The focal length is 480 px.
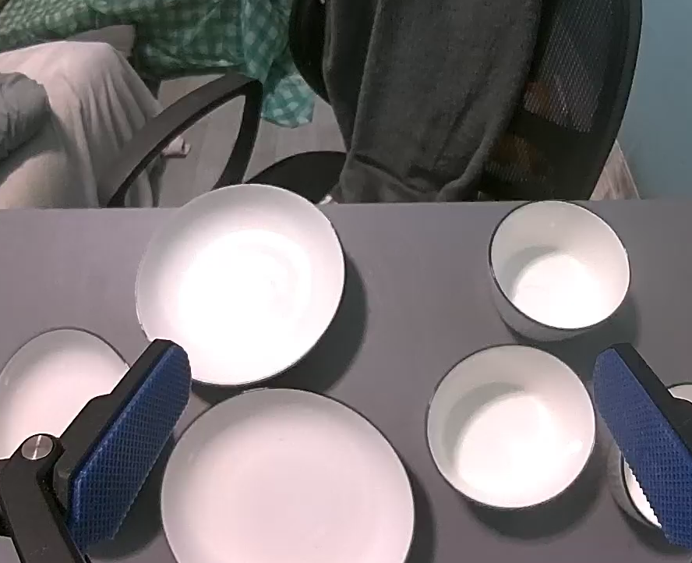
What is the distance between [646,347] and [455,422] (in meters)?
0.17

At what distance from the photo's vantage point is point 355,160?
66.8 cm

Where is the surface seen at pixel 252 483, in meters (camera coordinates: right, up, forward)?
(-0.069, -0.146, 0.321)

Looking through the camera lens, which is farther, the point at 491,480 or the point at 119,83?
the point at 119,83

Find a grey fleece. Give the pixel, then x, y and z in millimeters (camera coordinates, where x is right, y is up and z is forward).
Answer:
(436, 35), at (96, 266, 469)

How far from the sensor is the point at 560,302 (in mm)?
359

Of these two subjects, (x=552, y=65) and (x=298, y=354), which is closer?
(x=298, y=354)

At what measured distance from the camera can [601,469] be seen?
30.3cm

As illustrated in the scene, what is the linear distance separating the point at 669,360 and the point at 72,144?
111.2 cm

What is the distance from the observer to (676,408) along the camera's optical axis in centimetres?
7.3

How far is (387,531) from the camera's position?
289mm

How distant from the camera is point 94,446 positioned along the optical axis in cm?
7.3

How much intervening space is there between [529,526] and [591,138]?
0.35m

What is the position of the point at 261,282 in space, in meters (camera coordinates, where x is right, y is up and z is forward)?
(-0.068, -0.002, 0.383)

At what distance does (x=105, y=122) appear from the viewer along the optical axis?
102.7 centimetres

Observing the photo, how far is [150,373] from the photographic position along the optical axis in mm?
94

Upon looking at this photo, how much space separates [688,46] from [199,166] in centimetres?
124.3

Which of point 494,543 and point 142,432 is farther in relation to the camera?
point 494,543
